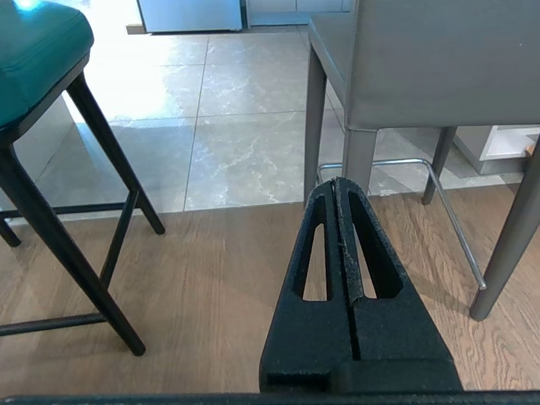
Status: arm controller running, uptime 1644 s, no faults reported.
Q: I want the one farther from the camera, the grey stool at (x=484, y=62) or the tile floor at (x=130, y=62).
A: the tile floor
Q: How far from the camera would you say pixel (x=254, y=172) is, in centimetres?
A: 130.2 centimeters
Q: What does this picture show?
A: It shows a black gripper in front of two seats, one green and one grey, where a wood-look floor meets grey tiles.
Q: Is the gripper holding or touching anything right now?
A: No, nothing
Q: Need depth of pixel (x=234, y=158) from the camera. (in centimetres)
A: 136.7 centimeters
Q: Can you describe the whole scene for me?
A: A black gripper points forward over a wood-look floor, with a green-seated stool with black legs on the left and a grey seat with a backrest and grey legs on the right. Beyond them the floor changes to shiny, pale grey tiles. Pale cabinet-like surfaces stand at the far edge of the room.
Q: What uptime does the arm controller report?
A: 1644 s
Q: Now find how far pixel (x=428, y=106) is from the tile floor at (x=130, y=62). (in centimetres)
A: 200.0 centimeters
